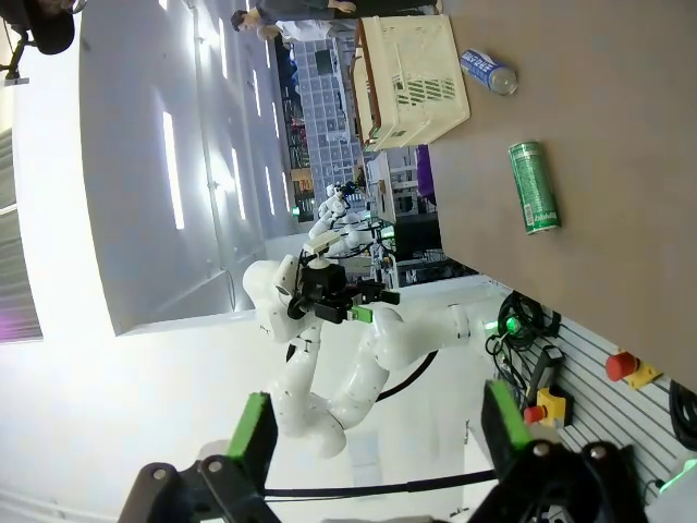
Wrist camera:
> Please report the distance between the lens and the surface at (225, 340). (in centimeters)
201.8 cm
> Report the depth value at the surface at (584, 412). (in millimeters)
653 mm
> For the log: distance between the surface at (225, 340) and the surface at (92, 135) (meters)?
1.476 m
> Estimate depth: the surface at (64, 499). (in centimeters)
222.8 cm
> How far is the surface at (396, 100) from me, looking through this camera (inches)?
29.6 in
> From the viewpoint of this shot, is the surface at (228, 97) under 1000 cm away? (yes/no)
yes
